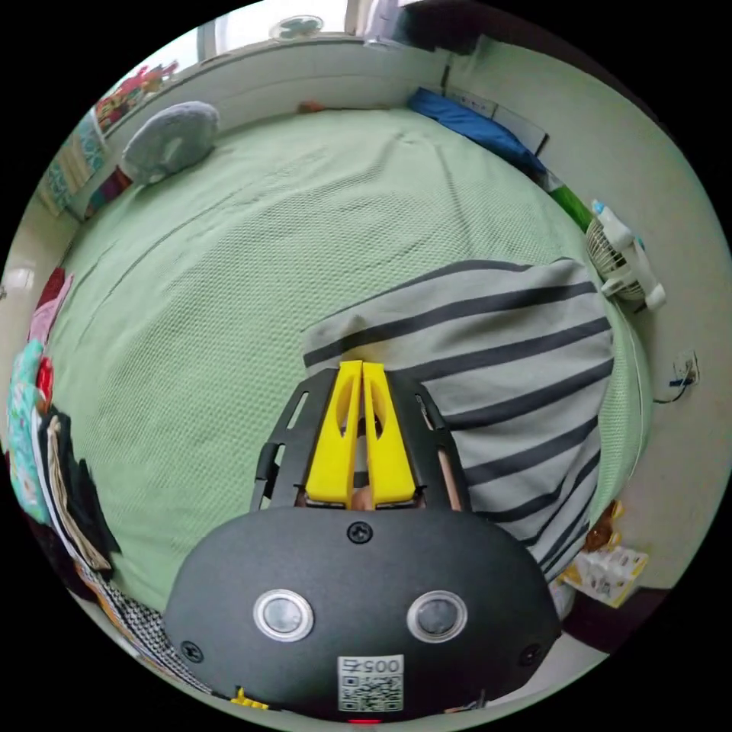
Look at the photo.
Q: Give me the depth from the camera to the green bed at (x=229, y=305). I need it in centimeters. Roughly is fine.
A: about 20 cm
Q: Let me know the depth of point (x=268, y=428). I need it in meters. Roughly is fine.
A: about 0.17 m
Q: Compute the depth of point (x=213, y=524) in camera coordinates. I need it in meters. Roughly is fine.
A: about 0.14 m
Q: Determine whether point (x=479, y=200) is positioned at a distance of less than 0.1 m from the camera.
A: no
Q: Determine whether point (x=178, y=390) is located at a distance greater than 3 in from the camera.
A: yes
